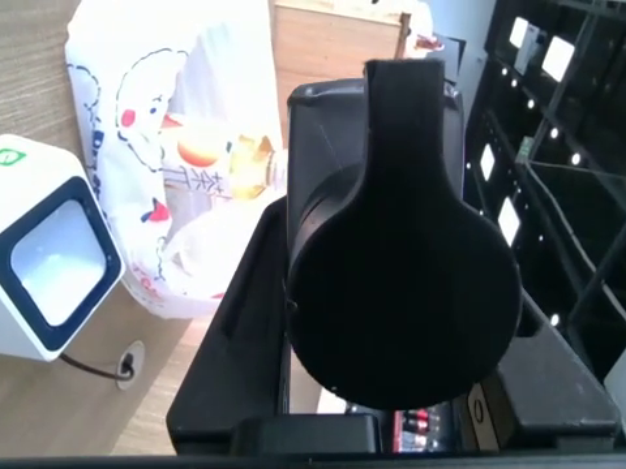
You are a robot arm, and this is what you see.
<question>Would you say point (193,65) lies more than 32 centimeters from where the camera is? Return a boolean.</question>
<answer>true</answer>
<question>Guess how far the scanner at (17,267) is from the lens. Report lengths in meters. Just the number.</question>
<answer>0.243</answer>
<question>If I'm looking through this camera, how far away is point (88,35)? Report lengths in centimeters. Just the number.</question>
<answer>31.8</answer>
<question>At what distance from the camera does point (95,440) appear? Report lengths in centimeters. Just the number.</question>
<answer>47.4</answer>
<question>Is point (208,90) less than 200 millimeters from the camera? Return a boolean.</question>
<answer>false</answer>
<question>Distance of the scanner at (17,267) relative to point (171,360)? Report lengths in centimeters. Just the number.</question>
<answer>40.8</answer>
